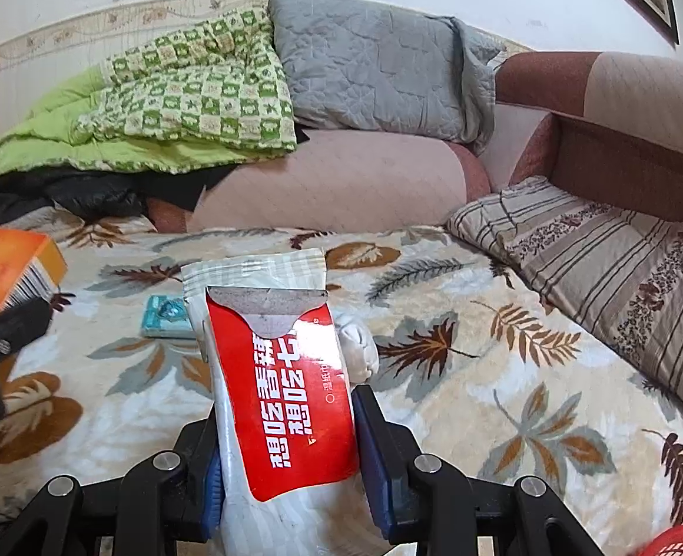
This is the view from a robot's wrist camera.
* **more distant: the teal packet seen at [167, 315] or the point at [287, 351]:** teal packet seen at [167, 315]
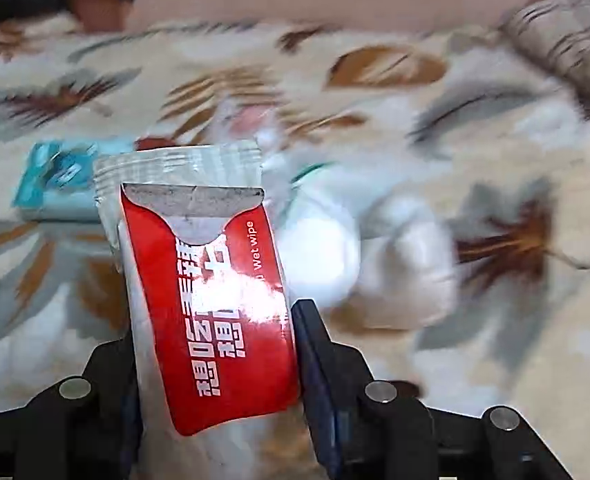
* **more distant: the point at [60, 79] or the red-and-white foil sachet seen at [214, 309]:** point at [60, 79]
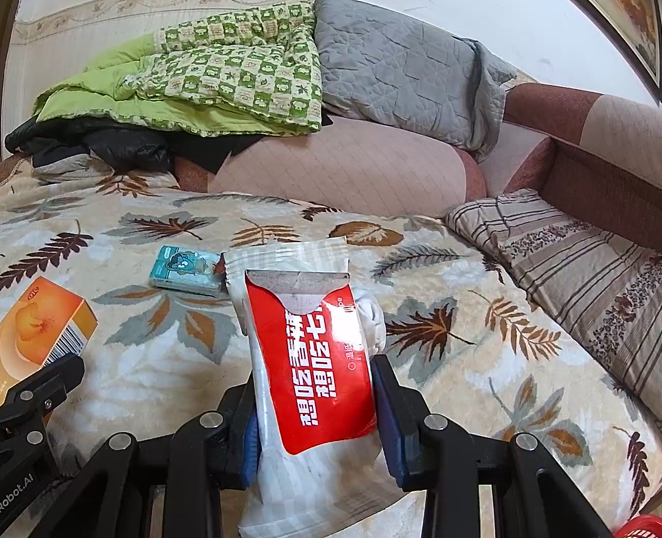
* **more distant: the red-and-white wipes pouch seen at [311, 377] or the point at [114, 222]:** point at [114, 222]
